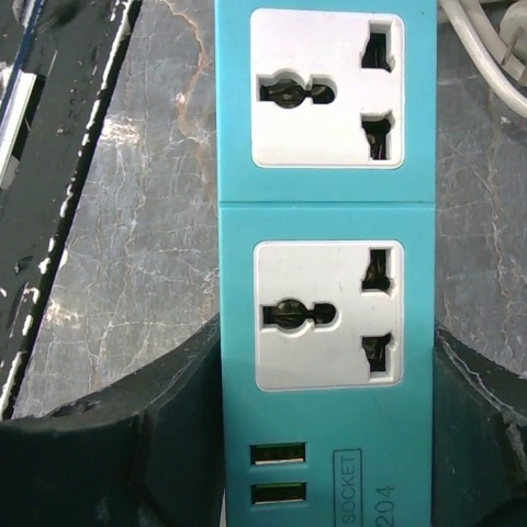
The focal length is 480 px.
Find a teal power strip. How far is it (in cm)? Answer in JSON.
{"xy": [324, 60], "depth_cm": 10.2}
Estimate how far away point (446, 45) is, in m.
0.235
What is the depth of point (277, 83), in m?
0.105
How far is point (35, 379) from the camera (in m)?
0.254
